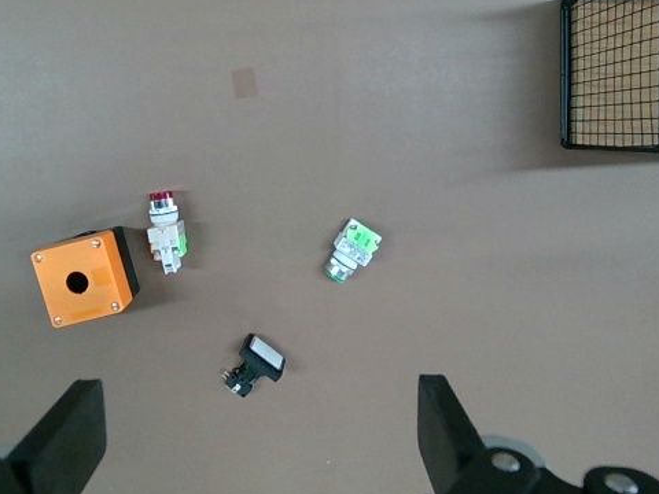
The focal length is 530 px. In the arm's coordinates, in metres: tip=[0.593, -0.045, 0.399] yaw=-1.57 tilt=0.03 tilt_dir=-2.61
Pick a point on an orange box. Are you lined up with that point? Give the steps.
Orange box: pixel (88, 279)
Where the gripper would land: (282, 202)
Offset right in the picture: about -0.188 m
Offset up in the picture: about -0.061 m
Picture right, in the arm's axes = (cos(yaw), sin(yaw)) = (cos(-1.57), sin(-1.57)) = (0.001, -1.000)
Picture up, in the arm's axes = (-sin(yaw), cos(yaw)) = (1.000, 0.001)
Move = offset right * picture right + offset up * picture up = -0.188 * (0.001, -1.000) + (-0.061) * (1.000, 0.001) = (-0.061, 0.188) m
New position = tip + move = (0.593, -0.045) + (-0.061, 0.188) = (0.532, 0.143) m
Distance to move = sqrt((-0.061)^2 + 0.188^2) = 0.198 m
Lined up (within 0.02 m)? 0.198 >= 0.02, so no
